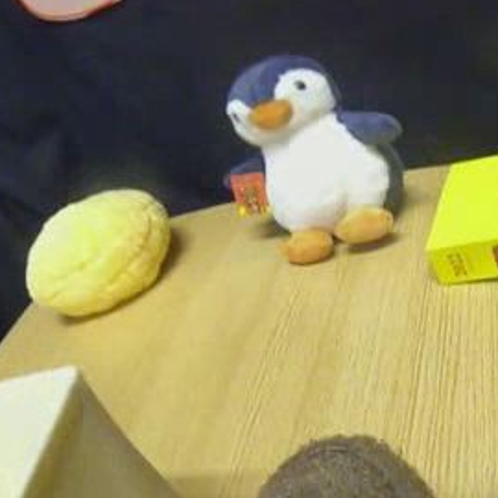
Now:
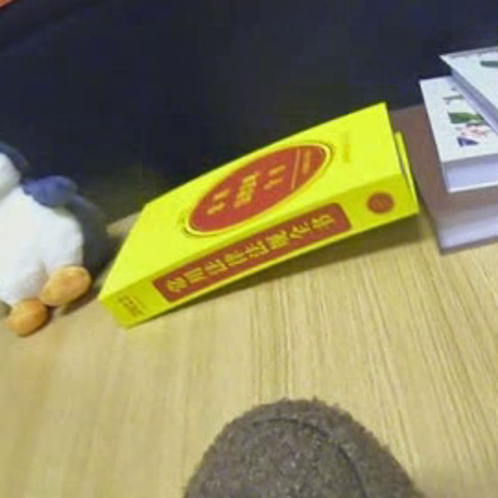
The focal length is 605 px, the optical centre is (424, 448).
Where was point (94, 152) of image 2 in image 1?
[383, 99]
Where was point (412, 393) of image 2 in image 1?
out of view
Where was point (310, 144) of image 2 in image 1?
out of view
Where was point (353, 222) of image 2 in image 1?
out of view
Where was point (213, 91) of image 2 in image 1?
out of view
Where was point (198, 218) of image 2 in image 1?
out of view
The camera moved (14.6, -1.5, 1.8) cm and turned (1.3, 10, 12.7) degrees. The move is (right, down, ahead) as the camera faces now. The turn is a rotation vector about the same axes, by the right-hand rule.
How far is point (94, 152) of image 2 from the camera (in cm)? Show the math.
Same point in image 1: (383, 99)
Lens distortion: too large to triangulate
Depth by eye ≈ 57.7 cm
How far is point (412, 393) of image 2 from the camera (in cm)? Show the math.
Same point in image 1: out of view, so can't triangulate
Depth by eye ≈ 33.3 cm
